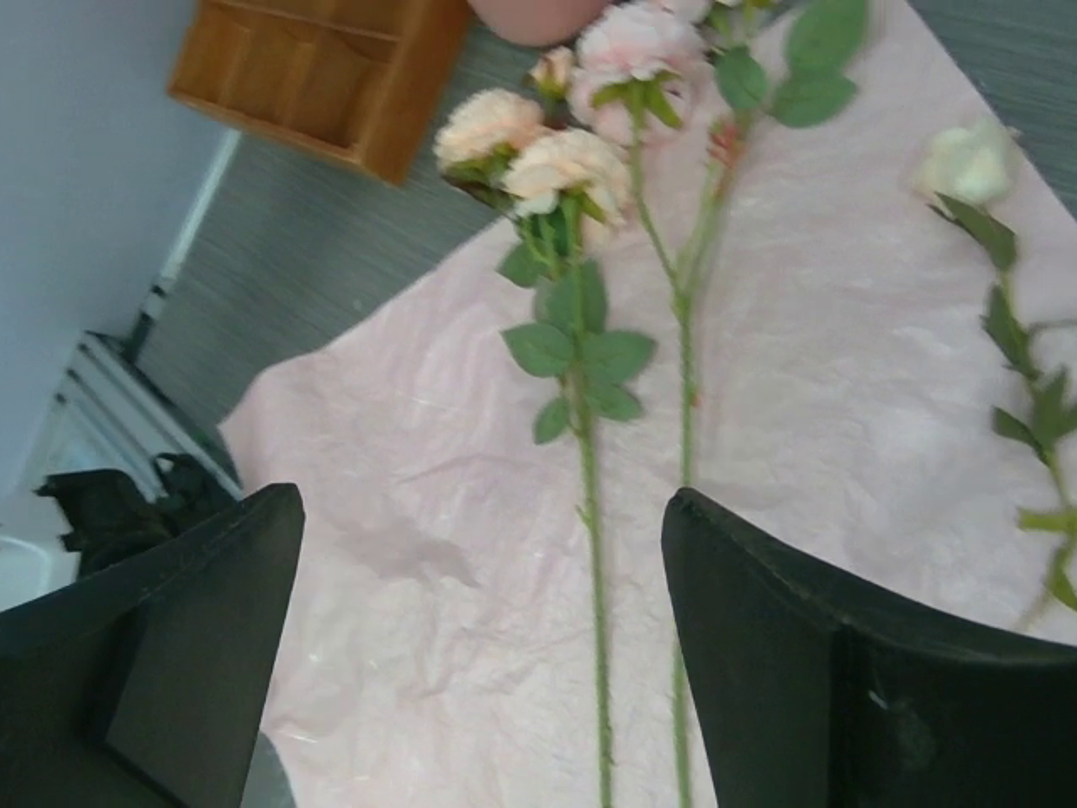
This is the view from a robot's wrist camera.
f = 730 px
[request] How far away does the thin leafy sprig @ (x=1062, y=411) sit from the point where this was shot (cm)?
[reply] 32 centimeters or so.
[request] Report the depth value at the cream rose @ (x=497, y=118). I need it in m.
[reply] The depth is 0.43 meters.
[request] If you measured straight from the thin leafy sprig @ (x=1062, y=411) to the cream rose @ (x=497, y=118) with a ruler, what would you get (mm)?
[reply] Roughly 325 millimeters in a straight line.
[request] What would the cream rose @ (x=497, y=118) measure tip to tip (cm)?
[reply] Around 7 centimeters long.
